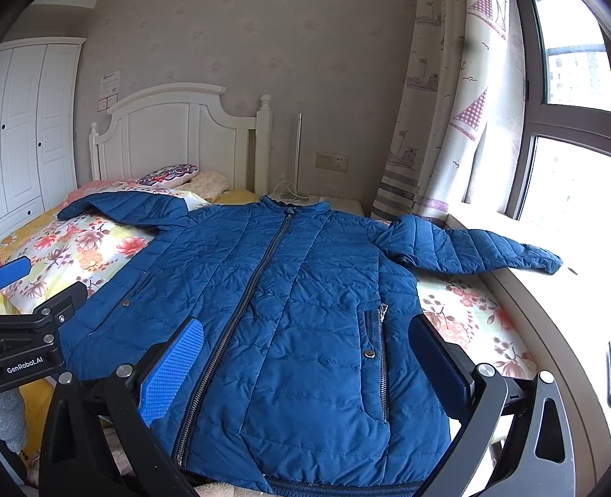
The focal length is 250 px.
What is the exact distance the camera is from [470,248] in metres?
0.455

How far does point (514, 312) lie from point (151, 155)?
188.6 centimetres

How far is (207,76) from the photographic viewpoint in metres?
1.126

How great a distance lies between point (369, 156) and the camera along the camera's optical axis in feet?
4.154

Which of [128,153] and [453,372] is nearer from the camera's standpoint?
[453,372]

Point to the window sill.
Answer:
[553,329]

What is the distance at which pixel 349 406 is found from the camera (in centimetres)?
19.9

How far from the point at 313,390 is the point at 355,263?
26.1 cm

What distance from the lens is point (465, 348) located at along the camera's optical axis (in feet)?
0.943

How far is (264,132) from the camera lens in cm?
121.9

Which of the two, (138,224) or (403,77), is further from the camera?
(403,77)

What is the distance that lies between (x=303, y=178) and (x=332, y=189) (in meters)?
0.174

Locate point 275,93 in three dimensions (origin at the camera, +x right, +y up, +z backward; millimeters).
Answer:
(-167, 846, -1157)

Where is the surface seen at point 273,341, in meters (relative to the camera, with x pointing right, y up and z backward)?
(-0.036, -0.106, -0.268)

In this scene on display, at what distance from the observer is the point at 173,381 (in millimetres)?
75

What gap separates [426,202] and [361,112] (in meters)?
0.783

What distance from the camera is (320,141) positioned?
1.258 meters

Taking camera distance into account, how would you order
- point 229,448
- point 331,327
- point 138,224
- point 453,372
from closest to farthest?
point 453,372 → point 229,448 → point 331,327 → point 138,224
